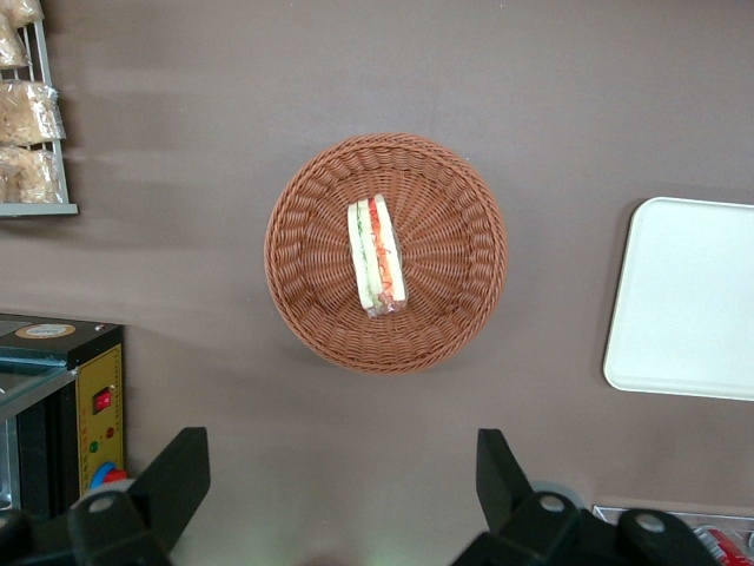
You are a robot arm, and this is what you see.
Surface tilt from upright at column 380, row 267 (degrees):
54°
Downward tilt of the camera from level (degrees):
80°
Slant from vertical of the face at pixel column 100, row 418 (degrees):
1°
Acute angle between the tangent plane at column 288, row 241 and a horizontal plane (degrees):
58°
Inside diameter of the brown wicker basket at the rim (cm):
27 centimetres
